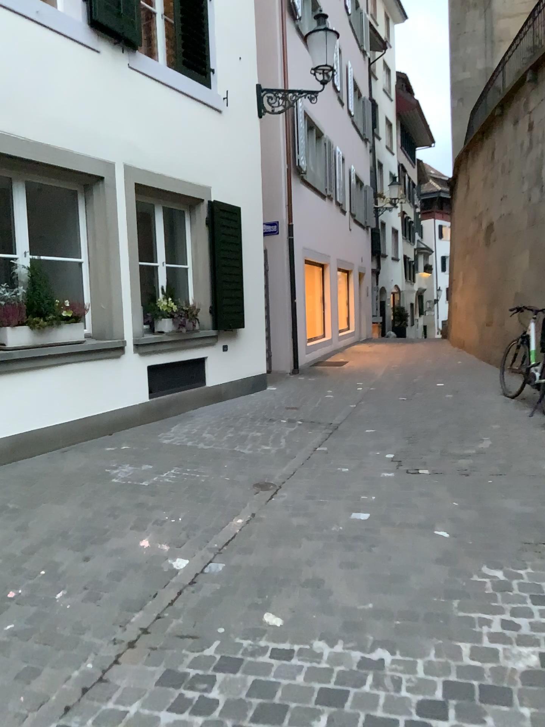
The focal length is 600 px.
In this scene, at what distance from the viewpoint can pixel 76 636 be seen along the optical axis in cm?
240

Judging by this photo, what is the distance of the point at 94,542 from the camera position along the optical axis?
3.24m

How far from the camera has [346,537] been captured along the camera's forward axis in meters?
3.23

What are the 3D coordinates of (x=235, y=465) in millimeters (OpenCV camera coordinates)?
(-278, 856, 4672)

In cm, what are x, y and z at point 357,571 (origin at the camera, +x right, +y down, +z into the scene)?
(40, 101, 282)

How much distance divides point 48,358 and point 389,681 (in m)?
3.86

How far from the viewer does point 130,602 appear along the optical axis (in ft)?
8.69

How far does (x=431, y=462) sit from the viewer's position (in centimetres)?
445

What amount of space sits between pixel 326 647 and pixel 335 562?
72cm

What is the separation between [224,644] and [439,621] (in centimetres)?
84

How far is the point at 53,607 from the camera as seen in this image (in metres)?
2.61

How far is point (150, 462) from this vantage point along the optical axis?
185 inches

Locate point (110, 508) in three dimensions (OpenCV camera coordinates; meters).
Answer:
(-1.00, 0.95, 3.73)

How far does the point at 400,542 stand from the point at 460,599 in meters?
0.62

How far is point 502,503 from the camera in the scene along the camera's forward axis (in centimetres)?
353

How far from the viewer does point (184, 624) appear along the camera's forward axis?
245 centimetres

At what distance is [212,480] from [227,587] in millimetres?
1600
